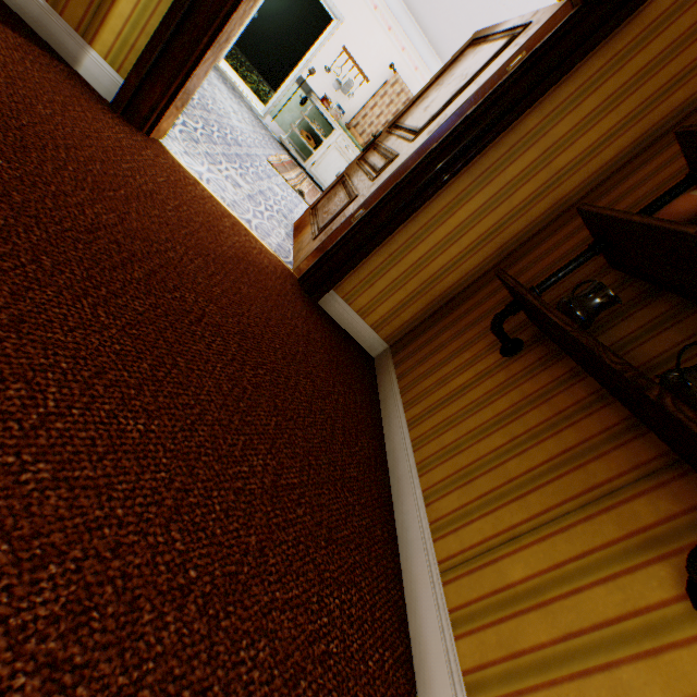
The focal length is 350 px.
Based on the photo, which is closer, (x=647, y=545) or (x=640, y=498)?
(x=647, y=545)

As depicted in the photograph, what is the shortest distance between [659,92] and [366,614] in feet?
10.1

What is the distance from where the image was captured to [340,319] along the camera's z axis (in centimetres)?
272

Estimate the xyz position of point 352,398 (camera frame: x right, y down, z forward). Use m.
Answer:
(0.02, 0.29, 2.07)

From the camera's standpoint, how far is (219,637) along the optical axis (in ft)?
2.51

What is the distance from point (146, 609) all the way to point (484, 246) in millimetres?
2548

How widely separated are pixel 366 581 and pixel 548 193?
2.47m

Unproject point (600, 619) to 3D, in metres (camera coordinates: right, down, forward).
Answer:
(0.66, 0.71, 0.91)

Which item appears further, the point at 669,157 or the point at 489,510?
the point at 669,157

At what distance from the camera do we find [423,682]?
109 centimetres

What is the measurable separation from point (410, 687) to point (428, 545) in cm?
43

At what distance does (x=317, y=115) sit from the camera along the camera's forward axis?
715cm

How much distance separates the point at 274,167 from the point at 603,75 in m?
3.81

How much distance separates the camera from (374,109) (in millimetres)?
7020

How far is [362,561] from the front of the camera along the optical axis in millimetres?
1260

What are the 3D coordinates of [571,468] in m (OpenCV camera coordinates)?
(0.77, 0.42, 1.21)

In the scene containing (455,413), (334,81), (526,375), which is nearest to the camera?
(526,375)

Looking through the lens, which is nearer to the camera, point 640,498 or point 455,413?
point 640,498

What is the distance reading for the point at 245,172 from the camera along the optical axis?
136 inches

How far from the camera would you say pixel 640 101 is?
2057 mm

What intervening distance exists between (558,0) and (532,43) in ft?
0.87

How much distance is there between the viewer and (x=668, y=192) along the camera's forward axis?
4.77ft

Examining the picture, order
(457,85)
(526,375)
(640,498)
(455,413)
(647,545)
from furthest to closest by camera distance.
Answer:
(457,85) → (455,413) → (526,375) → (640,498) → (647,545)
